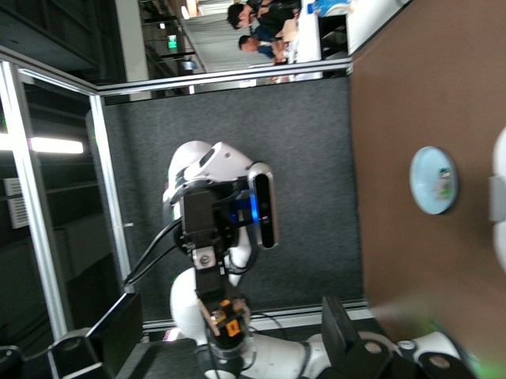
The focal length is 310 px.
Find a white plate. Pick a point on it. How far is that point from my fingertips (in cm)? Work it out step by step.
Where the fingertips would meet: pixel (234, 302), depth ≈ 16.4 cm
White plate: pixel (432, 173), depth ≈ 81.3 cm
Forward = object depth - fingertip depth = 81.3 - 16.4 = 64.9 cm
Right of the fingertips ≈ 48.7 cm
Down from the fingertips ≈ -10.7 cm
Total distance = √(forward² + right² + down²) = √(64.9² + 48.7² + (-10.7)²) = 81.8 cm
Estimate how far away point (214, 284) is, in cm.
32.6
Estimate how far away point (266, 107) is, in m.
1.486
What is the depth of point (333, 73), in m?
1.479
